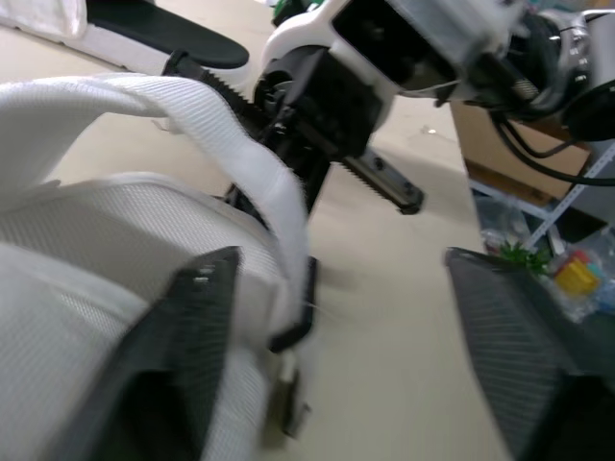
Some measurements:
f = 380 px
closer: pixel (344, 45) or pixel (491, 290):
pixel (491, 290)
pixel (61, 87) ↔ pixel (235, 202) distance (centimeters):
6
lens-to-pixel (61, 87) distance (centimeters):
9
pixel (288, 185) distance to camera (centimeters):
11
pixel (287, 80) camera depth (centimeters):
15
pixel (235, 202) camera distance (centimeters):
14
